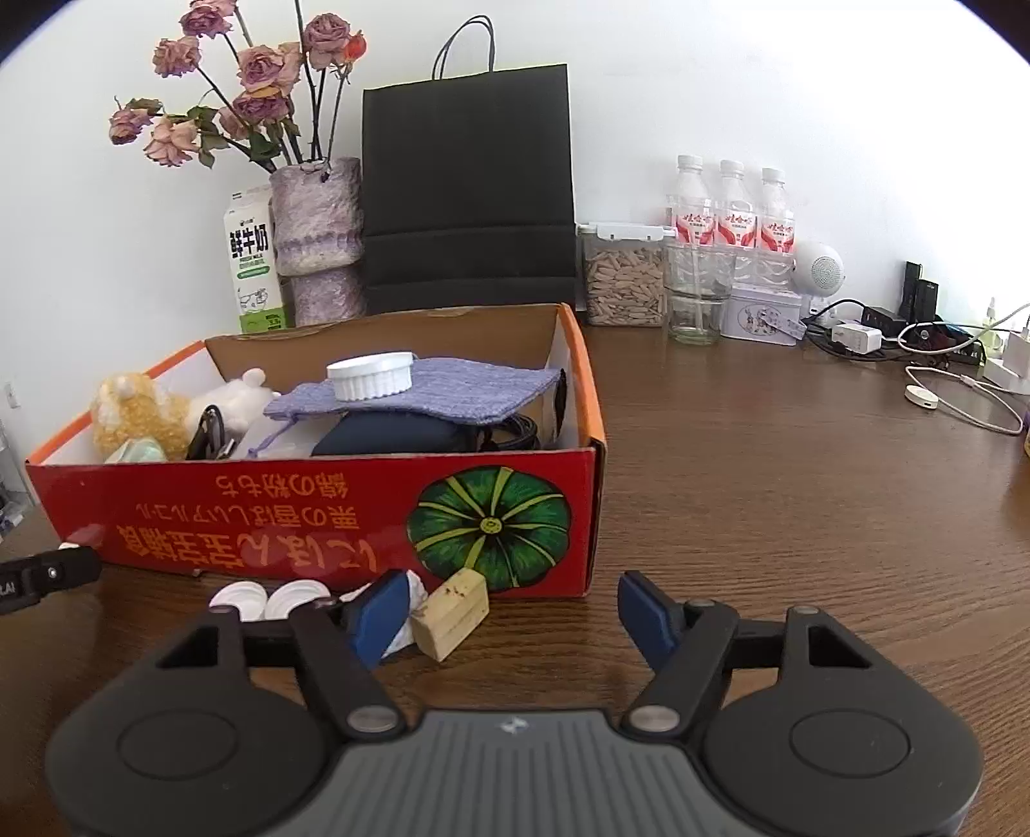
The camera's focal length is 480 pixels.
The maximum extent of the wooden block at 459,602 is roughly 0.036 m.
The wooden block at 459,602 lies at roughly 0.168 m from the camera.
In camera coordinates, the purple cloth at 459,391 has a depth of 0.219 m.
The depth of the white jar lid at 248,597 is 0.183 m.
